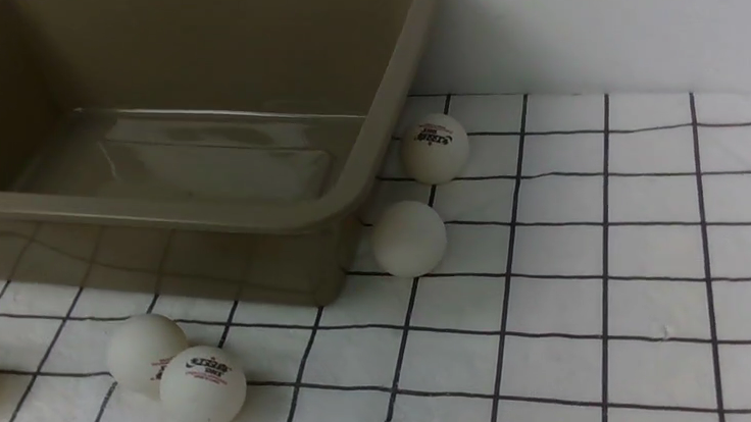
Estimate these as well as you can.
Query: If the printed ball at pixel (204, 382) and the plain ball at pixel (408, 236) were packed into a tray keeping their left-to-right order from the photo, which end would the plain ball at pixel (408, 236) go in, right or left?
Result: Right
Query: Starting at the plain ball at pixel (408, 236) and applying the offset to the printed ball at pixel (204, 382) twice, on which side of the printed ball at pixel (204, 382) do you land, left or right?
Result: Left
